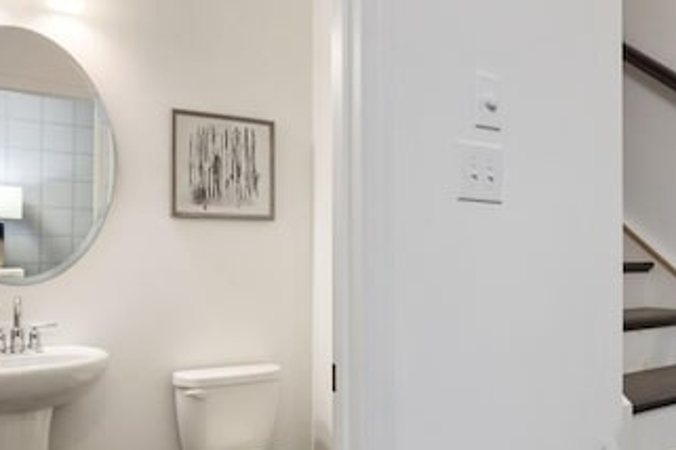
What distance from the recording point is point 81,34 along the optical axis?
260 cm

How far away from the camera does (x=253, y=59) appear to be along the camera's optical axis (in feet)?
9.58

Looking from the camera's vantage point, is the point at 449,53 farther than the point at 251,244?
No

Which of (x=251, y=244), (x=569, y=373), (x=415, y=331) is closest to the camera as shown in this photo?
(x=415, y=331)

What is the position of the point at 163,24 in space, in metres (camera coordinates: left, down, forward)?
(0.70, -0.82, 2.74)

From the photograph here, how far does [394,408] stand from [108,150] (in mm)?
1863

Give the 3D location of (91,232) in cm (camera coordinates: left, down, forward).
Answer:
(93, 4, 255)

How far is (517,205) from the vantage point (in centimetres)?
135

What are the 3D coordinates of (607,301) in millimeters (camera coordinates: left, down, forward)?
(-701, 199, 1496)

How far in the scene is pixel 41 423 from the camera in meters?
2.22

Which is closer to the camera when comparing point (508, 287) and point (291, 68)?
point (508, 287)

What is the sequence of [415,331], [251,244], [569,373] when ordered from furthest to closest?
[251,244], [569,373], [415,331]

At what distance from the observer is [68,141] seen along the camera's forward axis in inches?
101

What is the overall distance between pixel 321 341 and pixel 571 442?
163 centimetres

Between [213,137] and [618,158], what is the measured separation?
1787 millimetres

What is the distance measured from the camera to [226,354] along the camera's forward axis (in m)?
2.75

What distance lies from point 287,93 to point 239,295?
97 centimetres

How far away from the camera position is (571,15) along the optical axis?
1480 mm

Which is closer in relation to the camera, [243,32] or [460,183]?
[460,183]

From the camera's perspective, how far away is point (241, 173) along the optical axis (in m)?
2.84

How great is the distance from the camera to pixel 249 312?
282cm

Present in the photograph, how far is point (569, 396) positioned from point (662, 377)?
2.68ft

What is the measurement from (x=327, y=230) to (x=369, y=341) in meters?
1.71
